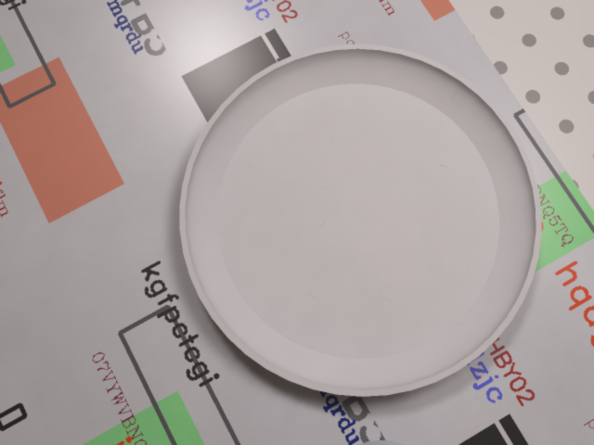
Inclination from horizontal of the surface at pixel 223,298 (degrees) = 35
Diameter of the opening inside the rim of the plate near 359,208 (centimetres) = 17.2
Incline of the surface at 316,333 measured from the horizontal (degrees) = 0
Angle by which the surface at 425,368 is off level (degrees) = 42
